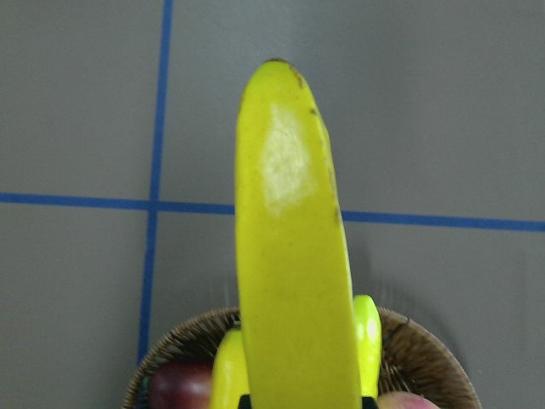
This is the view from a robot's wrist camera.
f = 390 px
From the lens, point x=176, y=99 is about 41.5 centimeters away.
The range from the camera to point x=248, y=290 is 10.6 centimeters.
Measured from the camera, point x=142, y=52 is 42.1 centimeters away.
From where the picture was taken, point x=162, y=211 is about 40.4 centimeters away.
